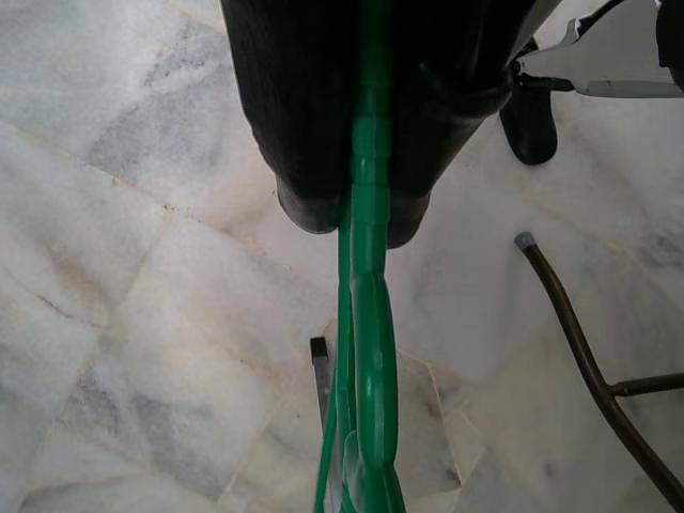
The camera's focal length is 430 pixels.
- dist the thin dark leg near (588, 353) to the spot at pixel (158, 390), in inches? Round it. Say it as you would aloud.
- Twenty-three inches
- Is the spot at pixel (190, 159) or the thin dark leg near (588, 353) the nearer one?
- The thin dark leg near (588, 353)
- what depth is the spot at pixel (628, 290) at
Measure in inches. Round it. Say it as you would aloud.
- Twenty-five inches
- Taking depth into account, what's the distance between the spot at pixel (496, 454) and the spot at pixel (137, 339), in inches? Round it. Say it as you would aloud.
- Twenty-two inches
